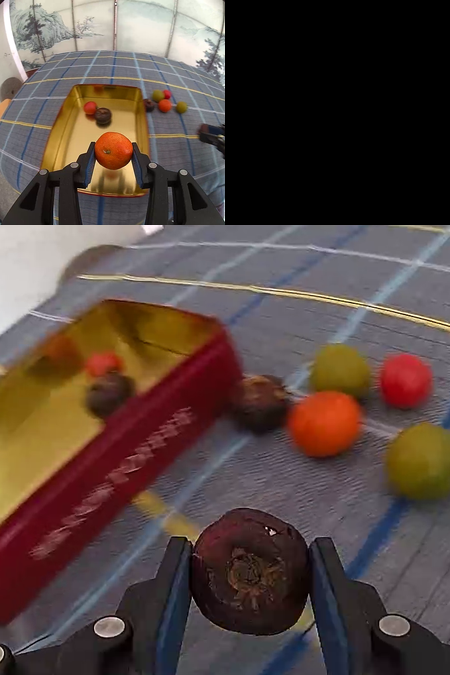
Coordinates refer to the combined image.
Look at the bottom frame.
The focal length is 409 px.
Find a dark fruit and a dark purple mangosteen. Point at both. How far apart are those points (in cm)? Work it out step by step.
Dark fruit: at (260, 403), depth ≈ 23.0 cm
Dark purple mangosteen: at (250, 579), depth ≈ 10.3 cm
Difference across the image ≈ 5.9 cm
Depth difference = 23.0 − 10.3 = 12.7 cm
Straight-line distance = √(difference across the image² + depth difference²) = √(5.9² + 12.7²) = 14.0 cm
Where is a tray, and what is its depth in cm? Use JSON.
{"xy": [93, 485], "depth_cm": 20.8}
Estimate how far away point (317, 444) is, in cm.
20.2
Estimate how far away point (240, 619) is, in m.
0.102
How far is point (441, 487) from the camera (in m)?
0.164
